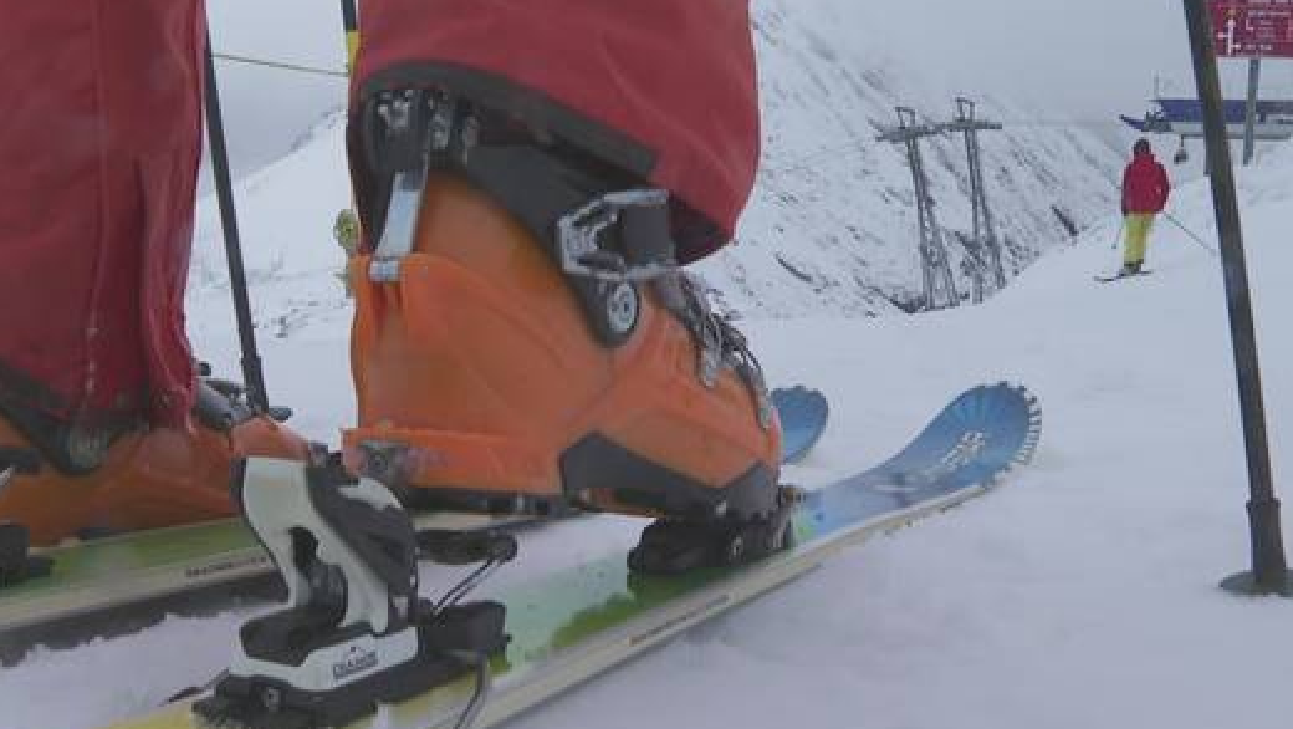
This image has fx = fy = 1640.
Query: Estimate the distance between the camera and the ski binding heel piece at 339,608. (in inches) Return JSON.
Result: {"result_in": 36.9}
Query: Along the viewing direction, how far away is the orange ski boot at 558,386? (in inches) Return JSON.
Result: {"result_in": 38.4}
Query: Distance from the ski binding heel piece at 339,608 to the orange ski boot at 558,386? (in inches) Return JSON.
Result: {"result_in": 7.2}
